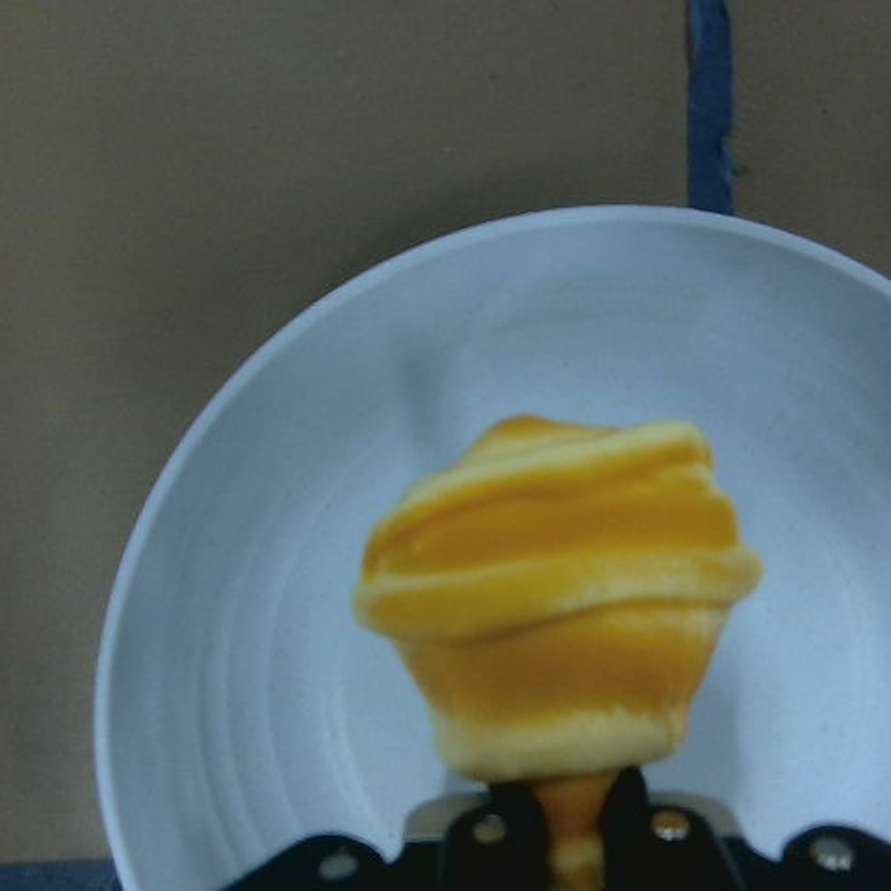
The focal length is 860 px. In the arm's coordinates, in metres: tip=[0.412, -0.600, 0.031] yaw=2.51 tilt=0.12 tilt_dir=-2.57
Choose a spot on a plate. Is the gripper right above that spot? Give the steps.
Plate: pixel (884, 695)
Spot straight below the gripper: (553, 756)
Gap right in the picture ≈ 0.079 m
Gap up in the picture ≈ -0.001 m
Picture right, in the arm's axes = (cos(yaw), sin(yaw)) = (cos(2.51), sin(2.51)) = (-0.807, 0.590)
Picture up, in the arm's axes = (-sin(yaw), cos(yaw)) = (-0.590, -0.807)
Move = gap right × picture right + gap up × picture up = 0.079 × (-0.807, 0.590) + (-0.001) × (-0.590, -0.807) = (-0.063, 0.047) m
Goal = tip + move = (0.412, -0.600) + (-0.063, 0.047) = (0.349, -0.553) m
Length of the move = √((-0.063)² + 0.047²) = 0.079 m
Lined up (within 0.02 m)? 0.079 ≥ 0.02, so no
